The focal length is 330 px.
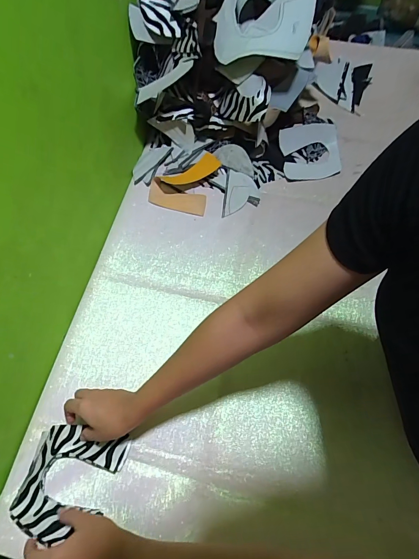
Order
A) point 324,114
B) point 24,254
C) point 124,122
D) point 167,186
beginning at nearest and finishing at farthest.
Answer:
point 24,254, point 124,122, point 167,186, point 324,114

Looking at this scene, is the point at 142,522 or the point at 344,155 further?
the point at 344,155

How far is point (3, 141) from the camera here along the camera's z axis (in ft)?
1.247

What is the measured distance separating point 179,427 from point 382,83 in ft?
2.935

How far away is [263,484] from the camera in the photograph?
0.478 m

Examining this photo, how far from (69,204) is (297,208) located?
1.412ft

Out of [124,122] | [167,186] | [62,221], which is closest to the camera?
[62,221]

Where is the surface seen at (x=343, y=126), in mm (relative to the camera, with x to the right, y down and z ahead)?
(307, -349, 750)

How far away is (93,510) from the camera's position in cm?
45.6

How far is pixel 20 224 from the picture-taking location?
0.432 meters

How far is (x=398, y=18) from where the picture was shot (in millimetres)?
1125

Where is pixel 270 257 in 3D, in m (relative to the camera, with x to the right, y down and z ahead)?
(0.116, -0.043, 0.622)

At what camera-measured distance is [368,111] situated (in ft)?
2.541

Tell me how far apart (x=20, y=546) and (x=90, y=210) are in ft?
1.647

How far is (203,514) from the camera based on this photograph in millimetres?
460

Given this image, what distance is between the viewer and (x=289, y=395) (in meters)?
0.529

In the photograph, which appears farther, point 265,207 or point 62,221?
point 265,207

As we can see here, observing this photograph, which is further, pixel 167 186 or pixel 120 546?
pixel 167 186

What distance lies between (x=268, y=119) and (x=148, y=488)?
27.02 inches

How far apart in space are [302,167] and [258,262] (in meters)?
0.254

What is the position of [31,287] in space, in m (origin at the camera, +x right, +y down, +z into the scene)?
(-0.251, 0.012, 0.463)

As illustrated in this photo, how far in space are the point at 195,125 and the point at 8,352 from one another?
1.776ft

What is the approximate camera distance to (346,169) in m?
0.715
